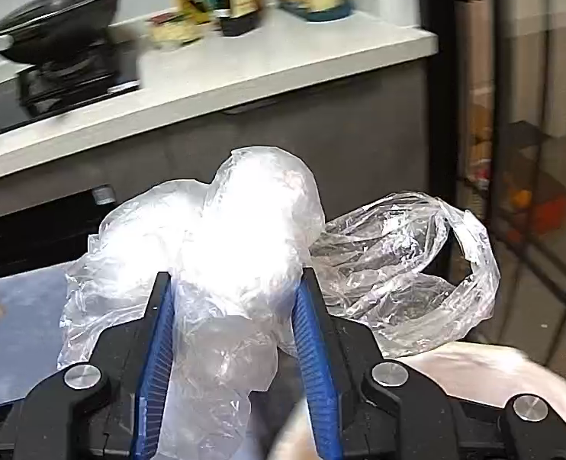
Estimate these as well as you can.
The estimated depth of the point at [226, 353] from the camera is 0.123 m.
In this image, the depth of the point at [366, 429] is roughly 0.072 m.
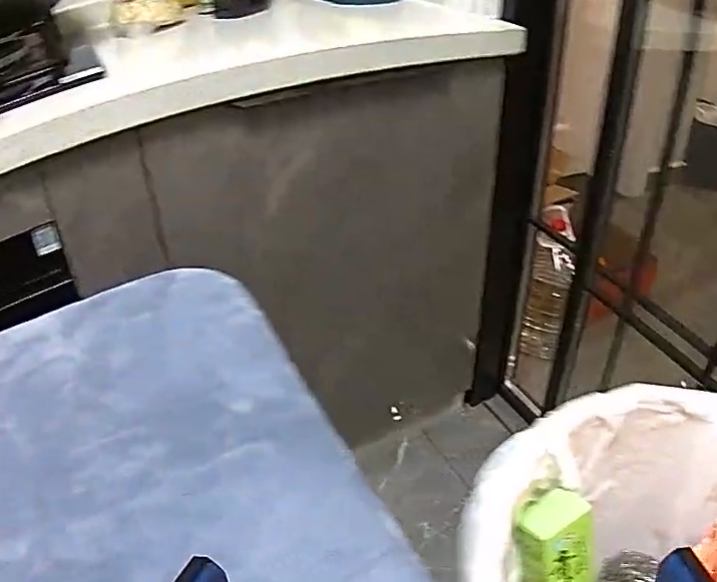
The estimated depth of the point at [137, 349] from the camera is 0.380 m.
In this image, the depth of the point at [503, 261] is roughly 1.070 m.
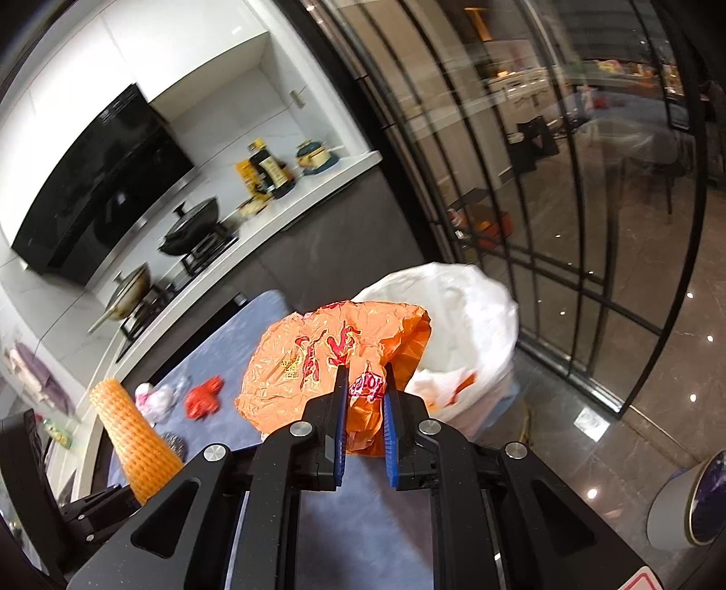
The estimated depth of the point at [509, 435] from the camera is 0.412 m.
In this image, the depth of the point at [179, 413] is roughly 0.434 m.
